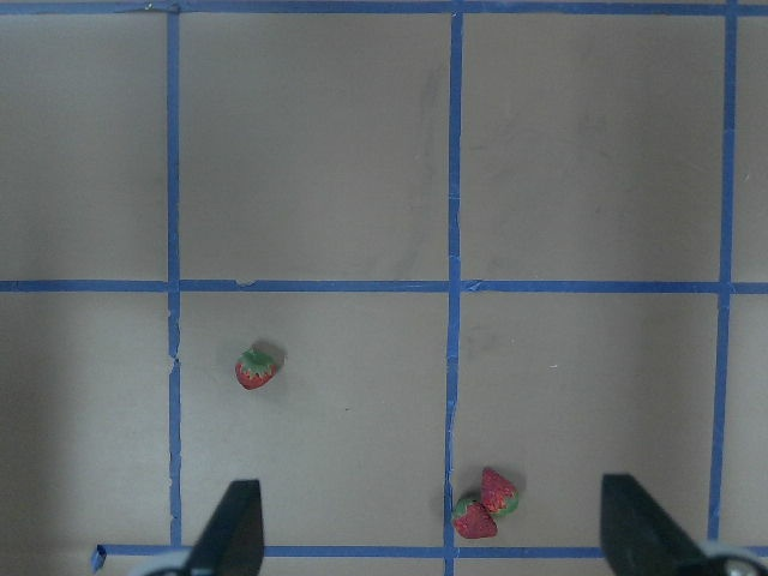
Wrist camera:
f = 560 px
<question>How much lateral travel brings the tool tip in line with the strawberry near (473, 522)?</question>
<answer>59 mm right</answer>
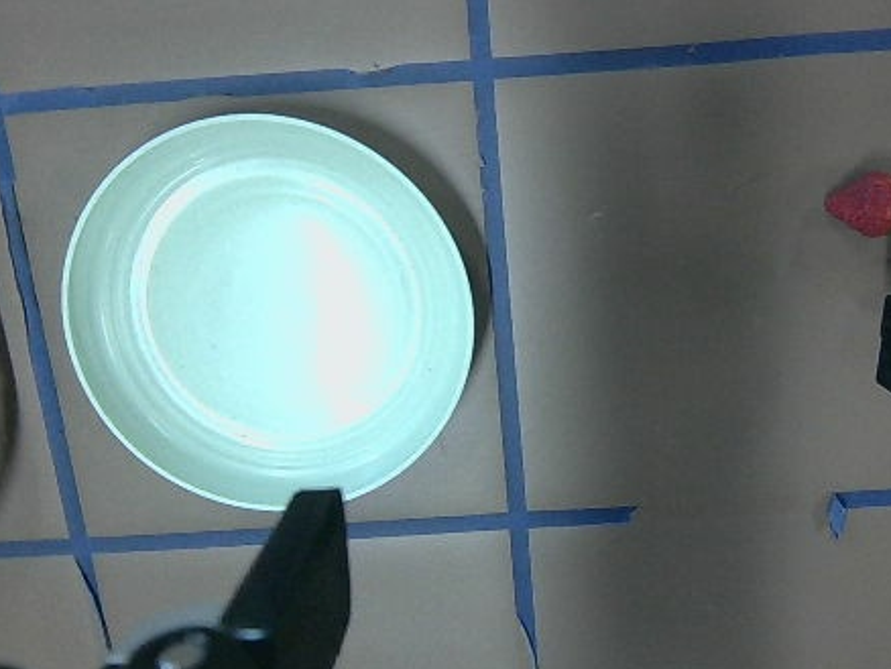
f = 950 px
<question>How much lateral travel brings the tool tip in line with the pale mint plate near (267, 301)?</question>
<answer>164 mm left</answer>
